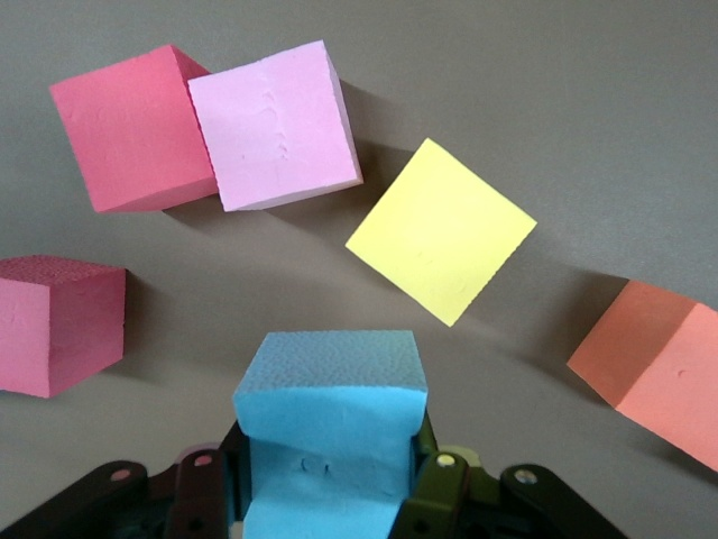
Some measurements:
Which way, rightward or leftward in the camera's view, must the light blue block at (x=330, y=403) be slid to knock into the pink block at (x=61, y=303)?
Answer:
leftward
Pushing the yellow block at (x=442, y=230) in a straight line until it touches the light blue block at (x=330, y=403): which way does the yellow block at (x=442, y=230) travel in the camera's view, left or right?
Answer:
left
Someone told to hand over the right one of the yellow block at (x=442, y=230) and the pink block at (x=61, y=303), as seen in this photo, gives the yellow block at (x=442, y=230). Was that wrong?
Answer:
no
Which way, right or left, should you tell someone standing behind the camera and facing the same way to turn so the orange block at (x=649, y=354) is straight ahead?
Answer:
right
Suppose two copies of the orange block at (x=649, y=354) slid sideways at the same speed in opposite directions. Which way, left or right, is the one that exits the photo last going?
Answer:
left
